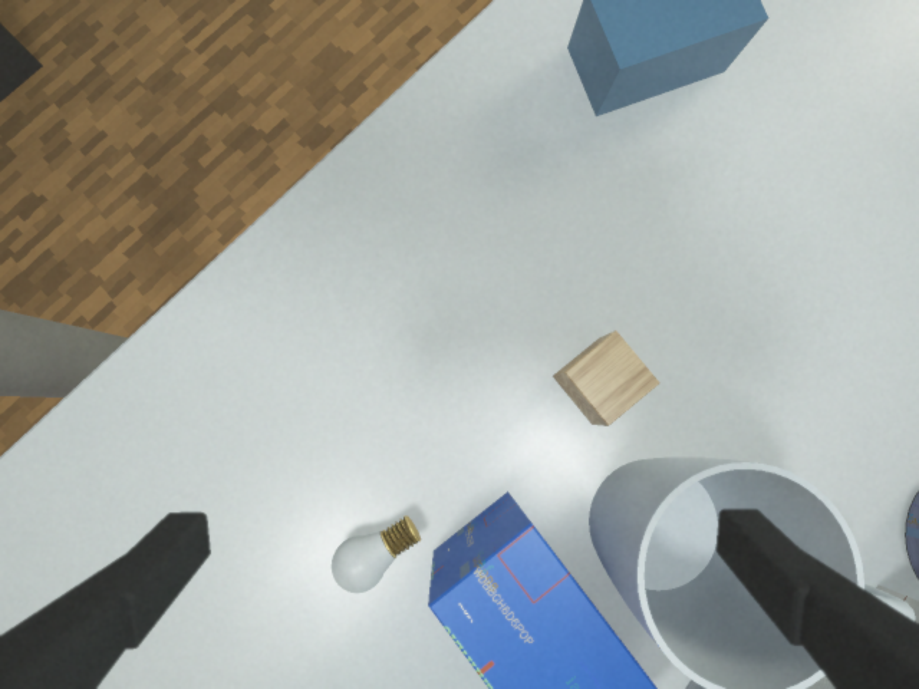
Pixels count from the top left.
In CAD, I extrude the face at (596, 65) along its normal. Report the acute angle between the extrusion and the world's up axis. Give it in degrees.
90
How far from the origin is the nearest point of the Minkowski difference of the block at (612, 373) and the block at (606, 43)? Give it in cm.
11.7
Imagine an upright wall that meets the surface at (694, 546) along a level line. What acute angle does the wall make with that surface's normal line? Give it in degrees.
0
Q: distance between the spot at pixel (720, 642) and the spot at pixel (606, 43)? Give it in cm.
25.7
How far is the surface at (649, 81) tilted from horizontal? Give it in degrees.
90
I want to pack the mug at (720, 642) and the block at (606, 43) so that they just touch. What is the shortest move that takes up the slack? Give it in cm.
17.3
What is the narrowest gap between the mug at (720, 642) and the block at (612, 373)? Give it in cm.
2.1
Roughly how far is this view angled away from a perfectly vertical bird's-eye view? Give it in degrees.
7
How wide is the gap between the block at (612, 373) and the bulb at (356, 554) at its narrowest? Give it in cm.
9.6
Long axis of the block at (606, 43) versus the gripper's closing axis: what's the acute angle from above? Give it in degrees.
20
